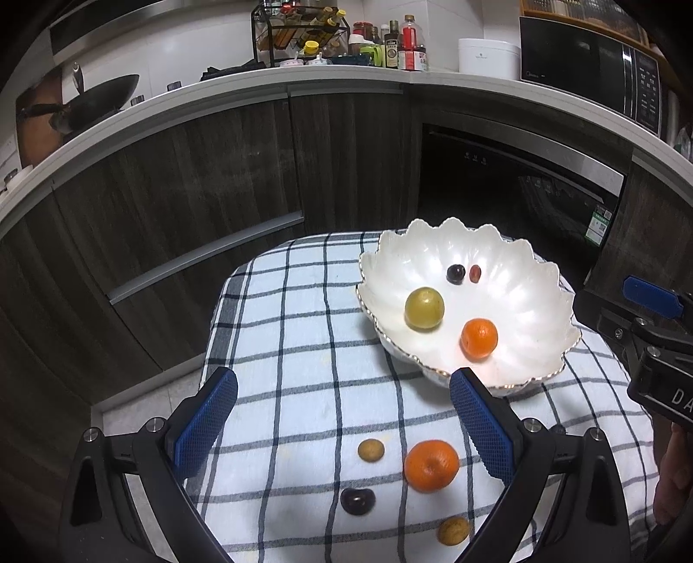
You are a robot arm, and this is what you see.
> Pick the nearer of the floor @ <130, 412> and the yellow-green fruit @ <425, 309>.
the yellow-green fruit
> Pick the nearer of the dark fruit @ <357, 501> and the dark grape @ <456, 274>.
the dark fruit
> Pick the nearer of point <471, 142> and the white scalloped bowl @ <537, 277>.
the white scalloped bowl @ <537, 277>
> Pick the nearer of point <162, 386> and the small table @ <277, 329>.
the small table @ <277, 329>
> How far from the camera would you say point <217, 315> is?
33.5 centimeters
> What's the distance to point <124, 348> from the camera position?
58.1 centimeters
